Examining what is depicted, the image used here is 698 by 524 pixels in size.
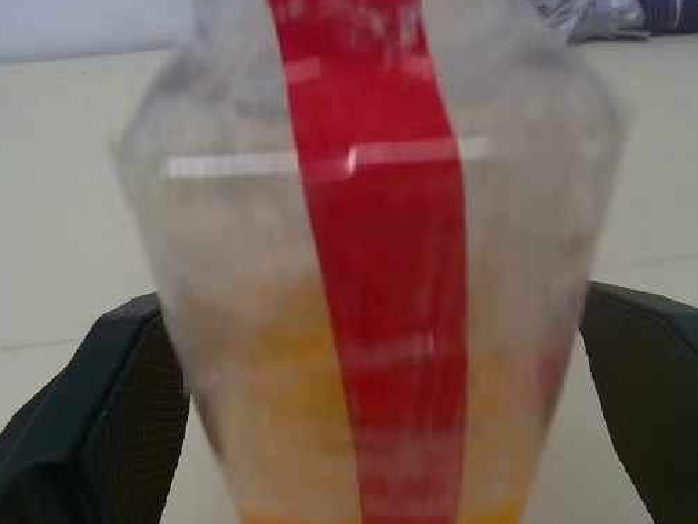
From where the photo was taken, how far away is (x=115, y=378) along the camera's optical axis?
0.07 meters

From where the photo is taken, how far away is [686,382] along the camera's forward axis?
6.9 centimetres

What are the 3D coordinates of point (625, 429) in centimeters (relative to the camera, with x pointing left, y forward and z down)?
(-4.1, 8.1, 2.5)

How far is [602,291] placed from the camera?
0.09m

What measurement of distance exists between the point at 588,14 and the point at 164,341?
0.49m

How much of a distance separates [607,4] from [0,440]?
531 millimetres

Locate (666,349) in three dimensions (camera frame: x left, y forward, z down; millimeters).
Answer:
(-42, 73, 12)

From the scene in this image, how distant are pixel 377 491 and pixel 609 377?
0.04 meters

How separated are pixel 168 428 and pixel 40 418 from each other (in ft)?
0.06

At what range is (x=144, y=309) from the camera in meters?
0.08

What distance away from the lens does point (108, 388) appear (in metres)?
0.06

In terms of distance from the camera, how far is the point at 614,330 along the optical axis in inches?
3.37

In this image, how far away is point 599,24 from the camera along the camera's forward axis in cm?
46.2

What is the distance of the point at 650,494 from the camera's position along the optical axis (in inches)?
2.96

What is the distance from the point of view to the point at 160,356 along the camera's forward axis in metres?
0.07

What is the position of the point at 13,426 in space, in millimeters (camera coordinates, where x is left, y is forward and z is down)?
(38, 61, 19)
